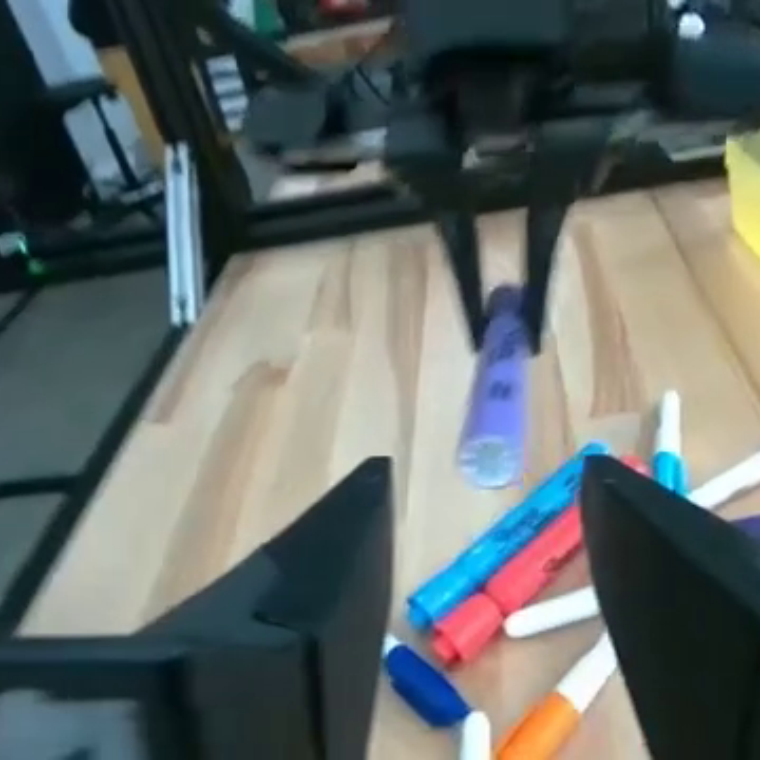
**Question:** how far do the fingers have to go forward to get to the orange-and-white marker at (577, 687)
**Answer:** 9.4 centimetres

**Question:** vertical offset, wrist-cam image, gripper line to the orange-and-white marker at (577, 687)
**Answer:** Down: 13.4 centimetres

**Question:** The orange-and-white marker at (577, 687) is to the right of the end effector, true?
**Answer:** Yes

